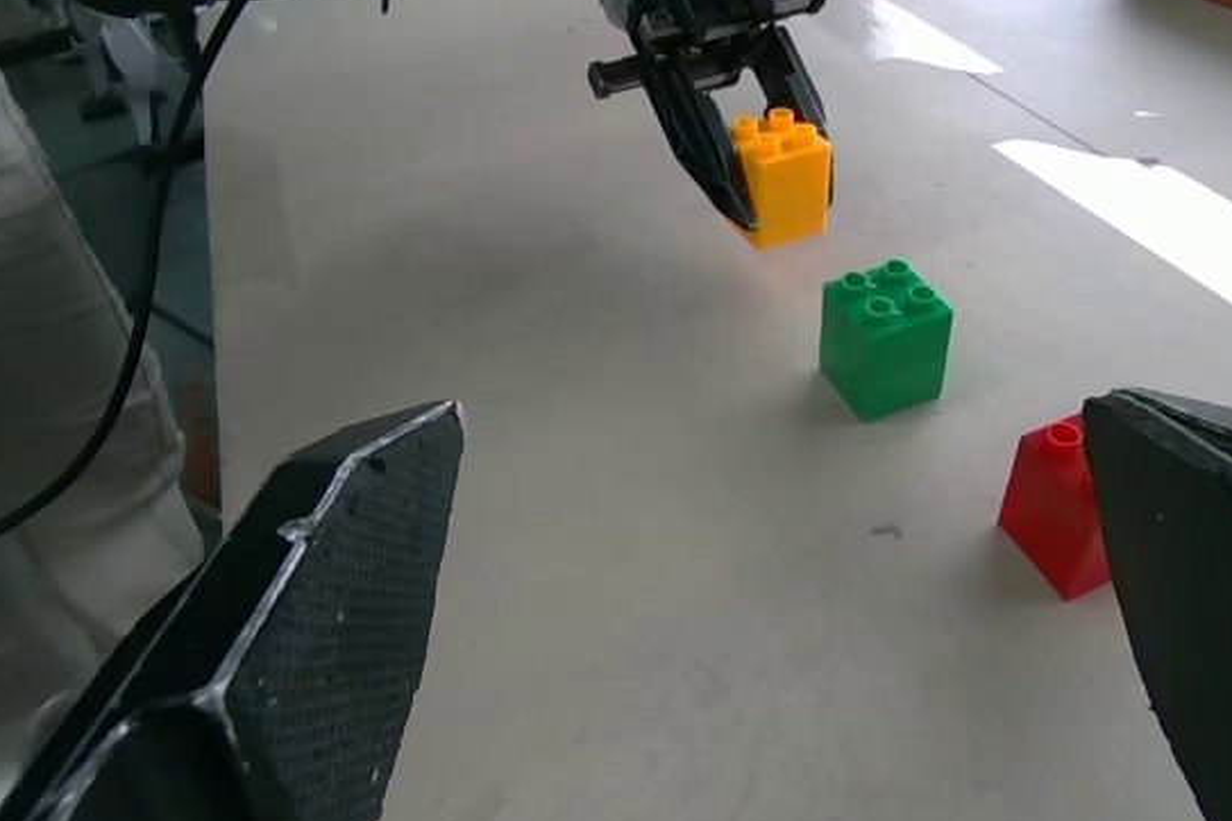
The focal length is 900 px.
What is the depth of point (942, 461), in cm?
26.7
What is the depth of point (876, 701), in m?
0.21
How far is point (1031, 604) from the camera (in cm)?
22.7
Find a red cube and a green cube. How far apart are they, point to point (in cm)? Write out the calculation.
Red cube: pixel (1047, 513), depth ≈ 22.8 cm
Green cube: pixel (885, 325), depth ≈ 26.6 cm
Difference in the image plane ≈ 5.9 cm
Depth difference = 26.6 - 22.8 = 3.8 cm
Straight-line distance = sqrt(difference in the image plane^2 + depth difference^2) = sqrt(5.9^2 + 3.8^2) = 7.0 cm
